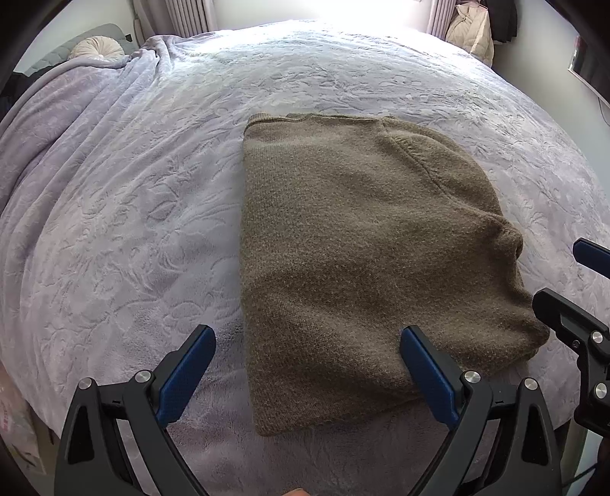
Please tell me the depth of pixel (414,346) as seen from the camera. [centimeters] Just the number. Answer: 9.5
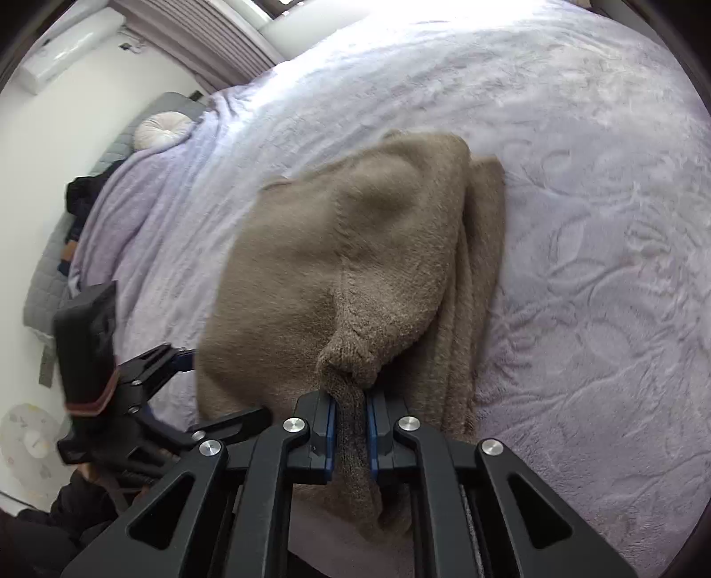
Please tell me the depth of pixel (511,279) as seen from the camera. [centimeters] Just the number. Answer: 12.9
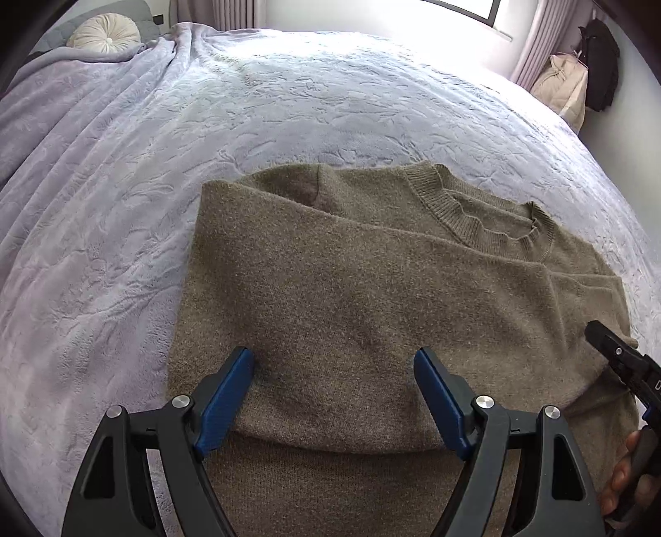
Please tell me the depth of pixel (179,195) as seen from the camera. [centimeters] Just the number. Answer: 19.2
